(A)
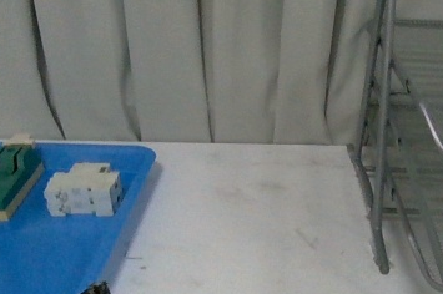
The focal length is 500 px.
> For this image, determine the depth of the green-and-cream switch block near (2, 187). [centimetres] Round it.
about 58 cm
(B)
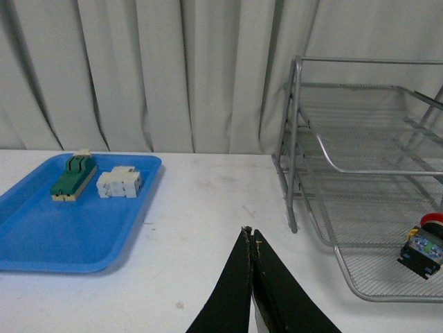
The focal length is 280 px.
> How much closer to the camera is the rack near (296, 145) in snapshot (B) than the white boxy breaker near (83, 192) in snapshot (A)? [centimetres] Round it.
9 cm
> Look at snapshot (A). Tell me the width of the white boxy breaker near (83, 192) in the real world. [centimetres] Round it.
about 8 cm
